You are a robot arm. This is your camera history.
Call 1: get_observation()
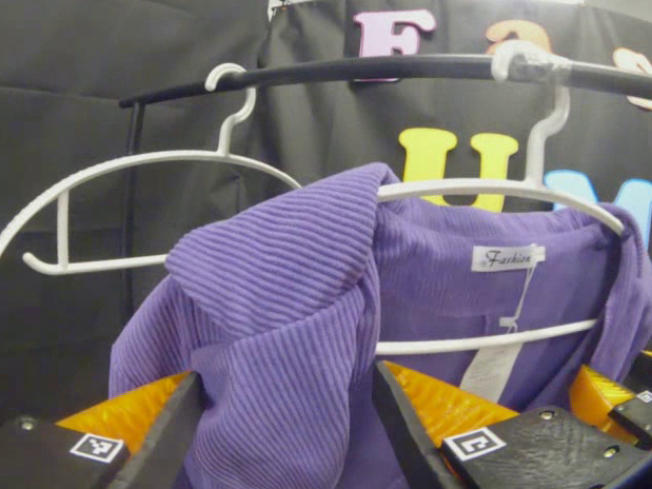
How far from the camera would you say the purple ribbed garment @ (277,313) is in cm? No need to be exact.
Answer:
12 centimetres.
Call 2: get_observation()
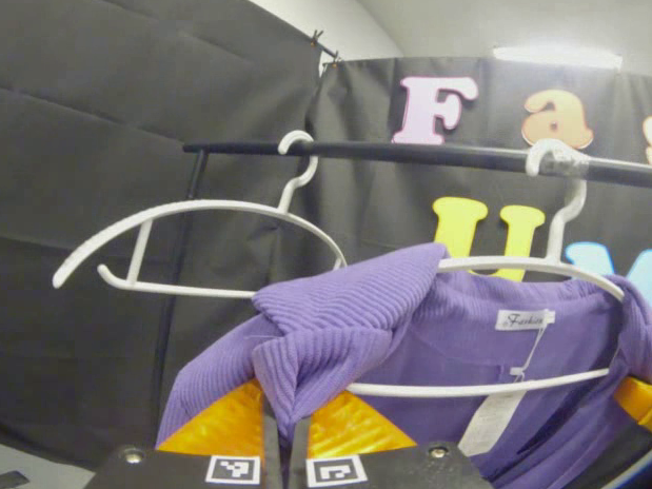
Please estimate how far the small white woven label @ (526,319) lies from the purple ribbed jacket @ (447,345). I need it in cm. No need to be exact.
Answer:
7 centimetres.
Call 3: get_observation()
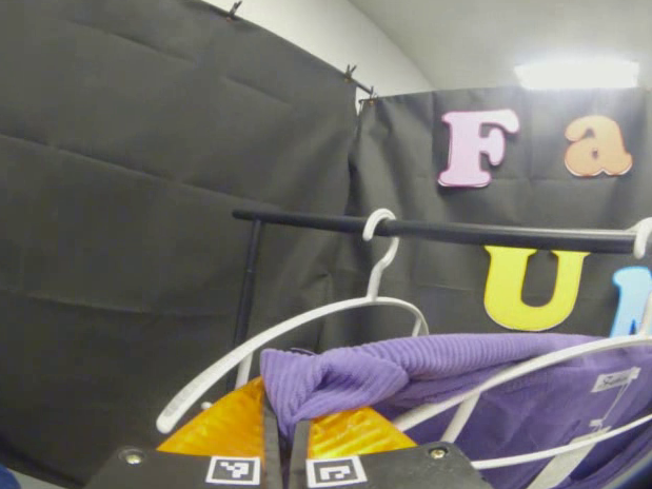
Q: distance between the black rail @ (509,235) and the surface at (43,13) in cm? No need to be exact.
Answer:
117 centimetres.
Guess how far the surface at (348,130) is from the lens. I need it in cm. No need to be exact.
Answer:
130 centimetres.
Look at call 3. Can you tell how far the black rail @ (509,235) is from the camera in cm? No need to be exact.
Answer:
27 centimetres.
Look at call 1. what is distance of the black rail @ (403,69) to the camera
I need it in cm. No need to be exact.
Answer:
20 centimetres.
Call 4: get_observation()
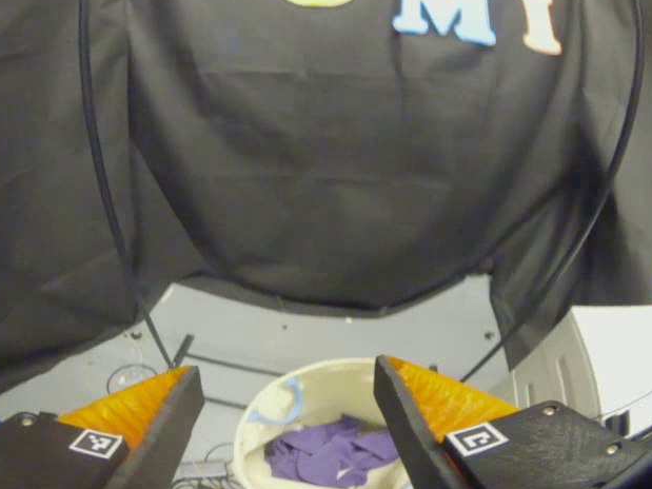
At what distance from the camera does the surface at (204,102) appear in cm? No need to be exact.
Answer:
94 centimetres.
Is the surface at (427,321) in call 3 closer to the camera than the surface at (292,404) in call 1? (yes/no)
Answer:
No.
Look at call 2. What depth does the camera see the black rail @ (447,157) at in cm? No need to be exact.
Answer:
27 centimetres.
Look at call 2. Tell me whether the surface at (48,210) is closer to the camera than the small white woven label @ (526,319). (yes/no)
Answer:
No.
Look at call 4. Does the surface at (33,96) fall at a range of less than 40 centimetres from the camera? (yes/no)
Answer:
No.
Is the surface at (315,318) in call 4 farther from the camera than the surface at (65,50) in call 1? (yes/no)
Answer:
Yes.
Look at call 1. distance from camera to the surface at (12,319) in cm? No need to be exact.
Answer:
60 centimetres.
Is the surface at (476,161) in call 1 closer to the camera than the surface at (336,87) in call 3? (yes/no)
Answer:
Yes.
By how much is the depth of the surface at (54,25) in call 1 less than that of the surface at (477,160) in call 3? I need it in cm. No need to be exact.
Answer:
53 centimetres.
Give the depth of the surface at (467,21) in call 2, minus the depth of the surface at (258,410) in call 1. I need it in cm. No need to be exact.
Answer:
185 centimetres.
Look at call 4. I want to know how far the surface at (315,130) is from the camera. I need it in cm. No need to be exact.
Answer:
100 centimetres.
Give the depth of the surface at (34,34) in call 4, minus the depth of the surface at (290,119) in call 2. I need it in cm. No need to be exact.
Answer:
-73 centimetres.
